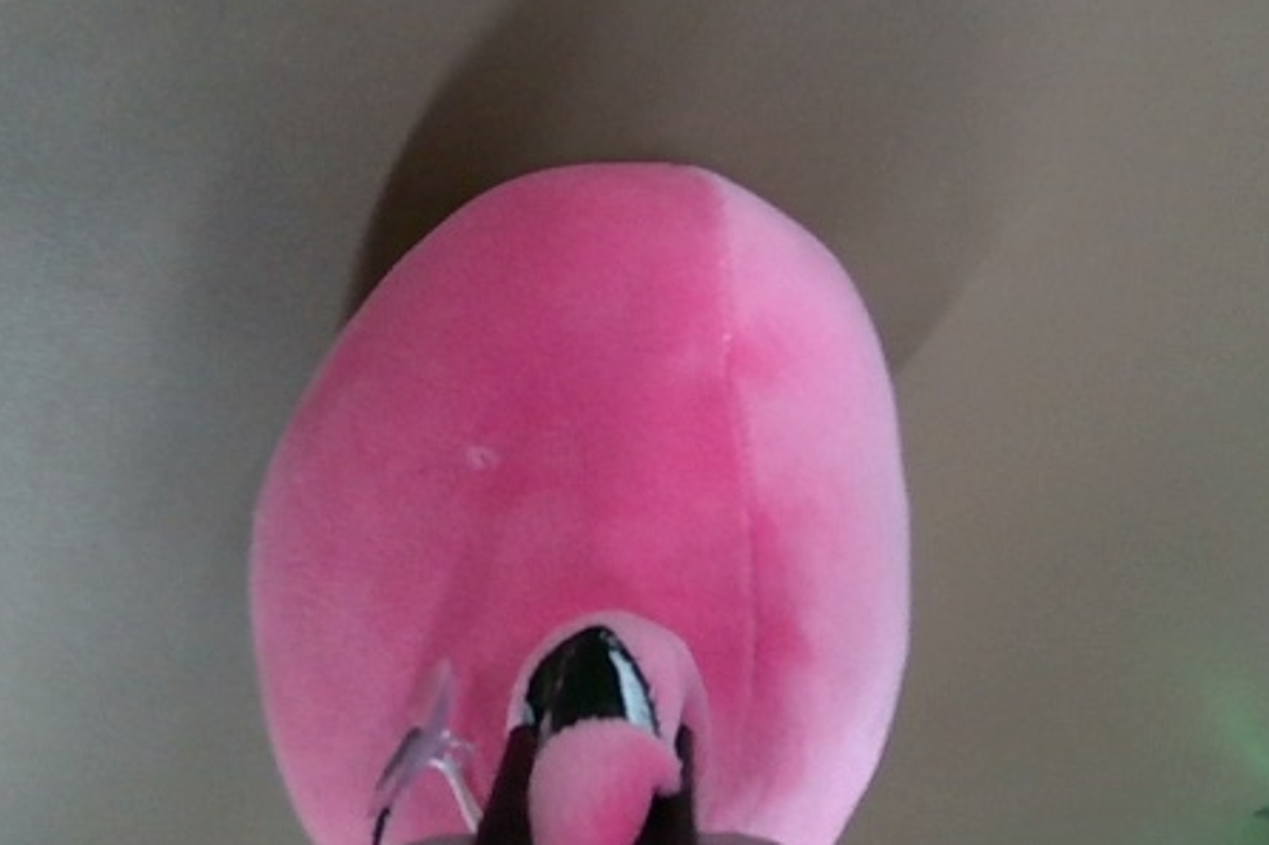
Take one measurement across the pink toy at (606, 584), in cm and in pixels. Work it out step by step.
Actual size ≈ 13.4 cm
Edge pixels: (348, 326), (843, 821)
Size in the image = √((843 - 348)² + (821 - 326)²) = 700 px
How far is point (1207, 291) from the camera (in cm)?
35.0
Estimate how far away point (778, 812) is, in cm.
17.1
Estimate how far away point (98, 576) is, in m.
0.32
